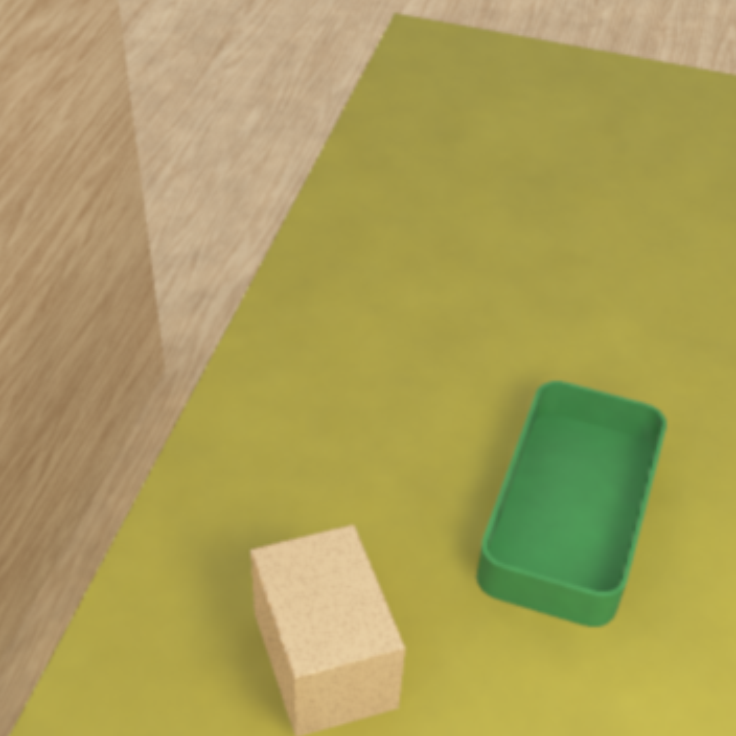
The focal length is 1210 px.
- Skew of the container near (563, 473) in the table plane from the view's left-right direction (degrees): 71 degrees
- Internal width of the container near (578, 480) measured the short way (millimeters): 93 mm
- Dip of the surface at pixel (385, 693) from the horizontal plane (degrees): 90 degrees
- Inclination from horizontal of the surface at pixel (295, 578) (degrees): 0 degrees
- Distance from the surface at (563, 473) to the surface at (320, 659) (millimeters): 282 mm
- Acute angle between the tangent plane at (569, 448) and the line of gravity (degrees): 90 degrees
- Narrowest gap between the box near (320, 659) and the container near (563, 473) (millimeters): 85 mm
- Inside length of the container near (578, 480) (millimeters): 179 mm
